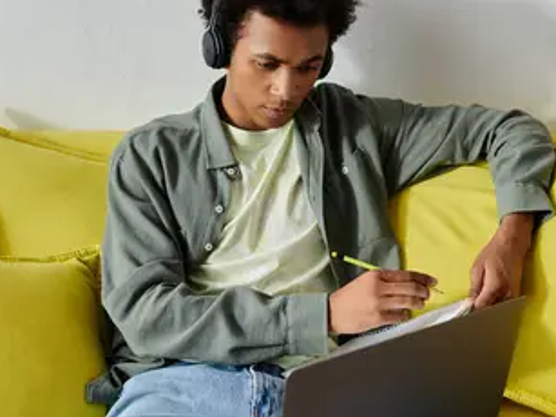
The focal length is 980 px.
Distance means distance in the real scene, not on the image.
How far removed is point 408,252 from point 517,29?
502mm

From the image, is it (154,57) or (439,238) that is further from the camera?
(154,57)

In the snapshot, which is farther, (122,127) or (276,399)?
(122,127)

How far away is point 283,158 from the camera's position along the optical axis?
5.41 ft

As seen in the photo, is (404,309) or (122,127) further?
(122,127)

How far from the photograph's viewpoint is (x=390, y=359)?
113 cm

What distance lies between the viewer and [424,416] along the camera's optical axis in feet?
4.07

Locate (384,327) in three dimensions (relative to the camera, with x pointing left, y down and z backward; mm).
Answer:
(-161, 178, -1469)

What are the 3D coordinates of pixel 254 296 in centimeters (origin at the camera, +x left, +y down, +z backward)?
(3, 13, -147)

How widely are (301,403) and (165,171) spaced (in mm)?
618

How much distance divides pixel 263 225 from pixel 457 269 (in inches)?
12.8

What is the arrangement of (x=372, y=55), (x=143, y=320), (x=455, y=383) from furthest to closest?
1. (x=372, y=55)
2. (x=143, y=320)
3. (x=455, y=383)

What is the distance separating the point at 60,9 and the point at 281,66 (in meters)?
0.60

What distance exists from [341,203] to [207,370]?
14.4 inches

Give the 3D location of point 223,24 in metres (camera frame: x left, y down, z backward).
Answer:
(0.08, -0.29, -1.56)

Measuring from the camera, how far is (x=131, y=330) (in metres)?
1.50

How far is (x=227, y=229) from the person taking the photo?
160 centimetres

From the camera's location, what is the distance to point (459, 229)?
1620 mm

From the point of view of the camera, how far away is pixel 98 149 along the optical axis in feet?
6.05

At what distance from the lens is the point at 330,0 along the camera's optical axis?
1549mm

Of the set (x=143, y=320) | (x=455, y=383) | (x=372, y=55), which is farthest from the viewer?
(x=372, y=55)

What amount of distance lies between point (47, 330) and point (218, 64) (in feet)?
1.62

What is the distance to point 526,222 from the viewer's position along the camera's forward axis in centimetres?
154
